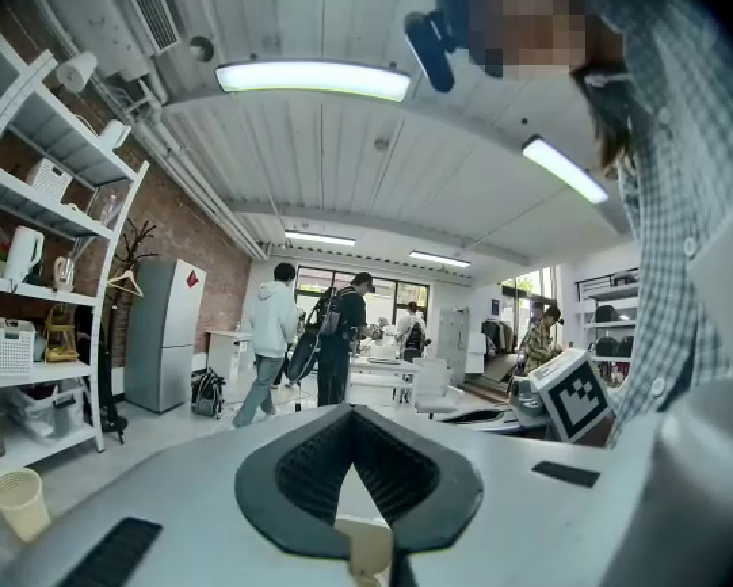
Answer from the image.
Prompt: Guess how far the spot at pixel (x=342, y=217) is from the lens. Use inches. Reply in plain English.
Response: From the lens, the spot at pixel (x=342, y=217) is about 122.2 inches away.

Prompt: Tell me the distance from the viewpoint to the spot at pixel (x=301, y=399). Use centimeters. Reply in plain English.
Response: From the lens, the spot at pixel (x=301, y=399) is about 261.0 centimeters away.

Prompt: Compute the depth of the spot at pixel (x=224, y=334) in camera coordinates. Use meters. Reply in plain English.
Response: The range from the camera to the spot at pixel (x=224, y=334) is 2.971 meters.

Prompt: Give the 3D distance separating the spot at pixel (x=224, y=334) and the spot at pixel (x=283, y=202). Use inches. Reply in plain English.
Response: The actual distance between the spot at pixel (x=224, y=334) and the spot at pixel (x=283, y=202) is close to 95.1 inches.

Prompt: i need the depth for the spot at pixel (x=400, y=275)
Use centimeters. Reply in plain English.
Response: The spot at pixel (x=400, y=275) sits 490.5 centimeters from the camera.

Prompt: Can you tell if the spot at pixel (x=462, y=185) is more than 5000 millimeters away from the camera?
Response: nope

